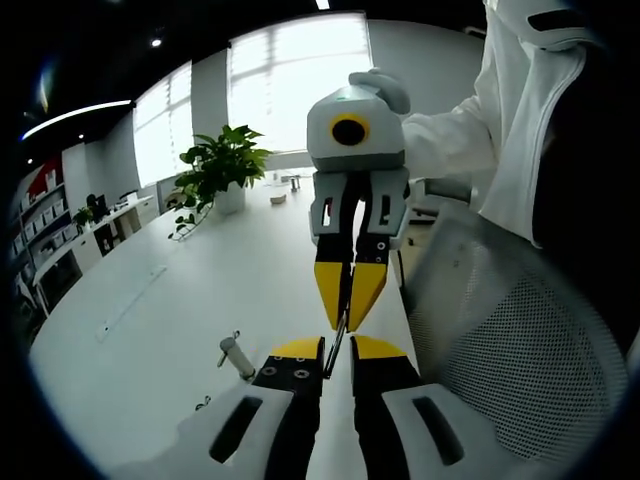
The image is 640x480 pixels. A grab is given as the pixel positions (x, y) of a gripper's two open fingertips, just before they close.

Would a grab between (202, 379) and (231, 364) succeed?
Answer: No

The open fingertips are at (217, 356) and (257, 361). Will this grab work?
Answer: Yes

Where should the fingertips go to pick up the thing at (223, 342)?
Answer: [[224, 367], [252, 350]]

